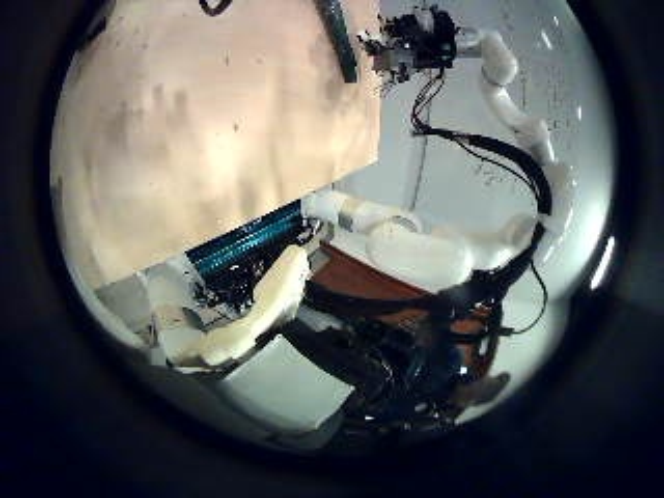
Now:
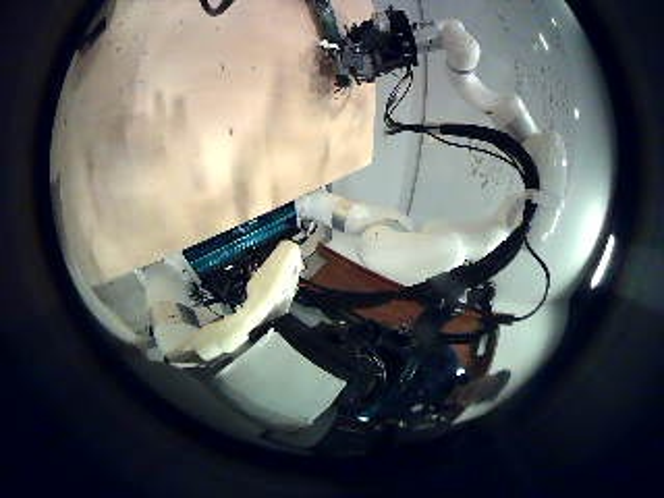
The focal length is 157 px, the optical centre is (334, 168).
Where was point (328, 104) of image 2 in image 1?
[335, 101]
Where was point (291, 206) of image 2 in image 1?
[297, 204]
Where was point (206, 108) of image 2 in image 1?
[209, 104]
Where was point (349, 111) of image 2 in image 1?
[357, 107]
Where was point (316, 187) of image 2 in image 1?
[322, 185]
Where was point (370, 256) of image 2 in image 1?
[380, 258]
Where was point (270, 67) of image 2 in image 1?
[276, 62]
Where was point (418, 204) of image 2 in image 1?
[422, 202]
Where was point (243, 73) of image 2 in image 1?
[248, 68]
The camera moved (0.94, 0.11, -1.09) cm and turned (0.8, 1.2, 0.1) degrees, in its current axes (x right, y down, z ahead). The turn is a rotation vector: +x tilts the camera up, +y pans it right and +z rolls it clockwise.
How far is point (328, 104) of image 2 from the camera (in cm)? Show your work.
In image 1: (335, 101)
Lens distortion: small
With the camera's turn undone = (335, 101) rotated by (-0.8, -1.2, -0.1) degrees = (332, 104)
Disparity in x = 332 − 328 = 4 px, too small to triangulate
Depth by eye ≈ 43.4 cm
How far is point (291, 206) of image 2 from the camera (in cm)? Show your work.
In image 1: (297, 204)
Lens distortion: small
With the camera's turn undone = (297, 204) rotated by (-0.8, -1.2, -0.1) degrees = (293, 207)
Disparity in x = 293 − 291 = 2 px, too small to triangulate
Depth by eye ≈ 44.8 cm
